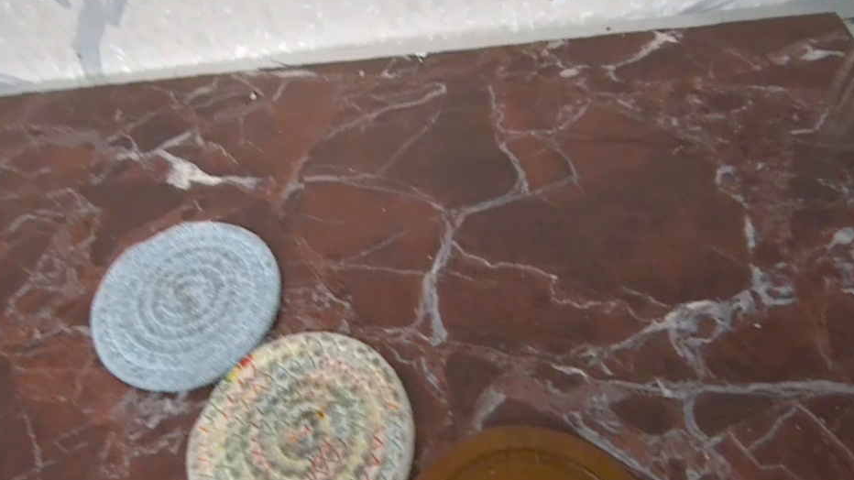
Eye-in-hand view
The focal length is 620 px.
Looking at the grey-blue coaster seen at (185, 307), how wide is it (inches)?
4 in
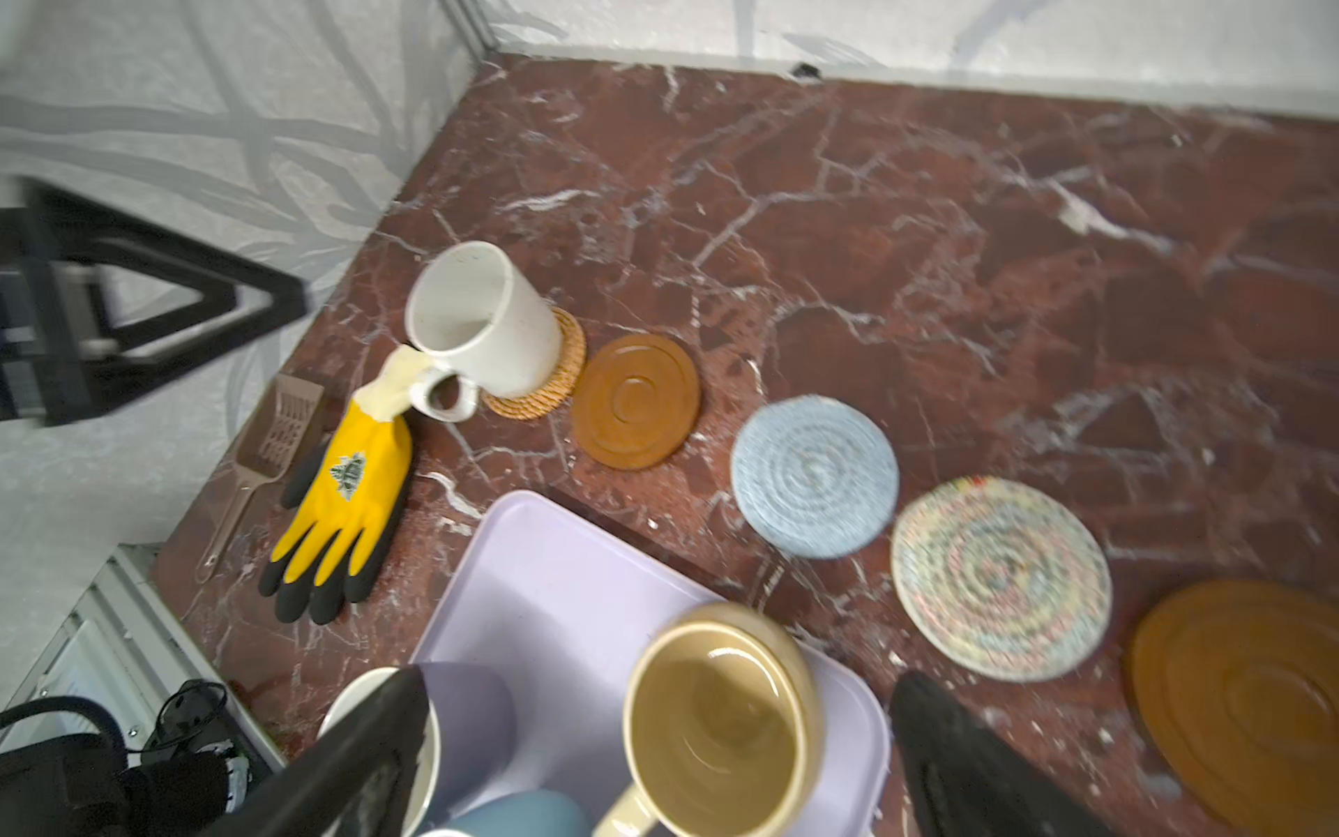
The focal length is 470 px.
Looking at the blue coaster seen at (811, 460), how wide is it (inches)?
4 in
